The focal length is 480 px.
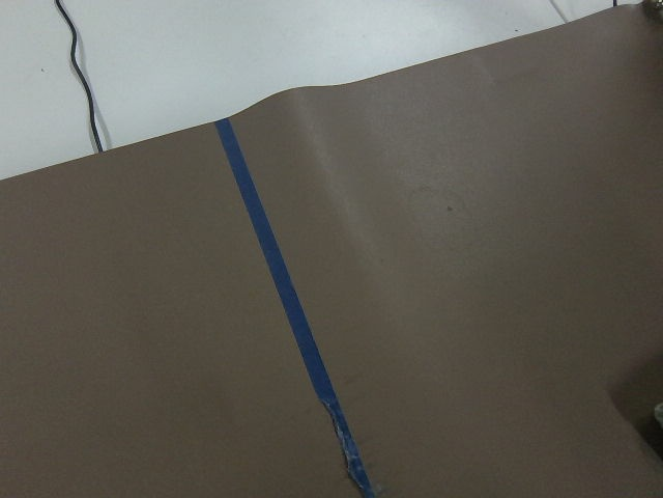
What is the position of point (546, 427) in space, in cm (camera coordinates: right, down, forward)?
(12.2, 10.0, 27.4)

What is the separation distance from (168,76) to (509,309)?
1.241 feet

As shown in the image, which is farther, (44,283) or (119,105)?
(119,105)

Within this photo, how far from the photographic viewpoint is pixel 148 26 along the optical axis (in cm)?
48.8

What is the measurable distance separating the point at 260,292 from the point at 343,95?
0.156 metres

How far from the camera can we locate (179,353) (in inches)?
10.83

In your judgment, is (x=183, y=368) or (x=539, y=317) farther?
(x=539, y=317)

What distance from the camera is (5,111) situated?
0.438 meters

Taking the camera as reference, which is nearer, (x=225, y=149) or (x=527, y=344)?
(x=527, y=344)

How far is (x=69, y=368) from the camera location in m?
0.268

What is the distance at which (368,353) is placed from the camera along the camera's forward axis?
28.2cm

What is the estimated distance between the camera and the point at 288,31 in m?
0.501

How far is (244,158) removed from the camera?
1.059 ft

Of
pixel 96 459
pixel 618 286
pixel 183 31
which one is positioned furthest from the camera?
pixel 183 31

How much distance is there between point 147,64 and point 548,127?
0.370 meters

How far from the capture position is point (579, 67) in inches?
14.72

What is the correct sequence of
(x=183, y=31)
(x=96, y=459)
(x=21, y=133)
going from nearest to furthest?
(x=96, y=459) → (x=21, y=133) → (x=183, y=31)

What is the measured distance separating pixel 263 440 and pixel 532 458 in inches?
5.90

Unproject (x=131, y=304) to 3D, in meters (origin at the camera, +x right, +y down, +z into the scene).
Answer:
(-0.118, 0.031, 0.283)

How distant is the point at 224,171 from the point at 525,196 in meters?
0.204

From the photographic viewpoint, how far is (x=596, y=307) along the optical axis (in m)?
0.303

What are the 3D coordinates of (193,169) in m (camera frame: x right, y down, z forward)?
(-0.091, -0.054, 0.317)

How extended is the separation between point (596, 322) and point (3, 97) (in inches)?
20.67
